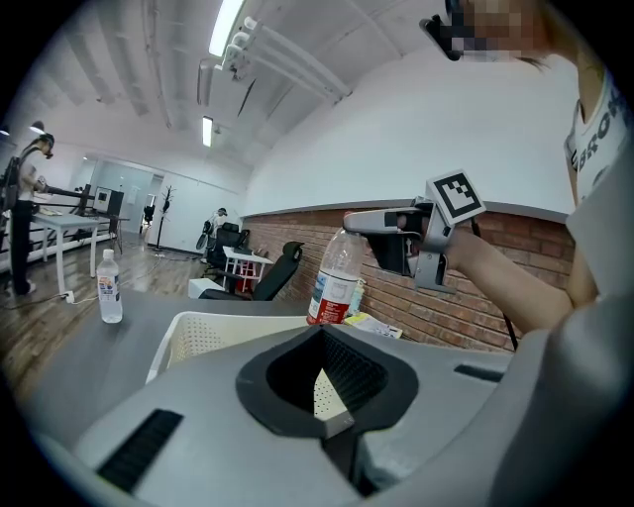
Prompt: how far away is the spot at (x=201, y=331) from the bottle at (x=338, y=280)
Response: They're about 0.31 metres apart.

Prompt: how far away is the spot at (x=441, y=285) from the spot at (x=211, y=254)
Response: They're about 3.10 metres apart.

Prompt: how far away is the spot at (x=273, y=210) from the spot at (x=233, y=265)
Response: They're about 1.22 metres apart.

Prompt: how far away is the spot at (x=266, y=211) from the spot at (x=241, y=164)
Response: They're about 3.22 metres apart.

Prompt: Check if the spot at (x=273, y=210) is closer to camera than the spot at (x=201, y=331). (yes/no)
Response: no

